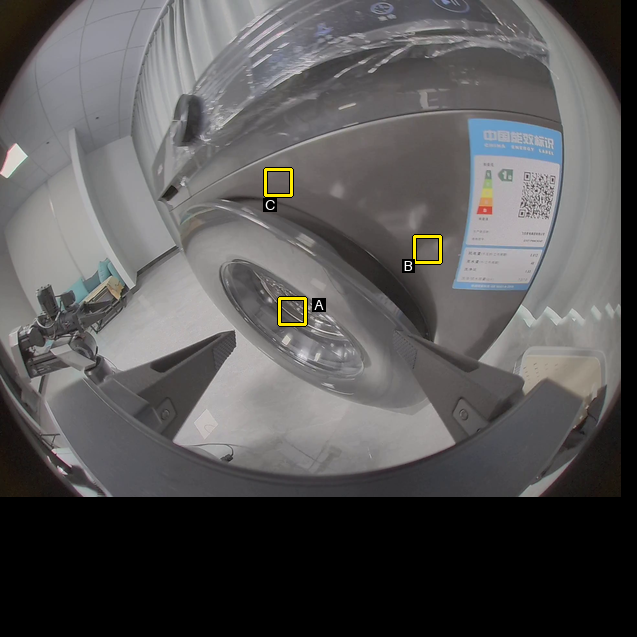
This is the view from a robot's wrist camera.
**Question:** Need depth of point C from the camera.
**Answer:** 130 mm

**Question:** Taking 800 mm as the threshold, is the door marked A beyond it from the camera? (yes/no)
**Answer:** no

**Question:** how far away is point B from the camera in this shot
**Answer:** 99 mm

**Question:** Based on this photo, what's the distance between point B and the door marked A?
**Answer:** 389 mm

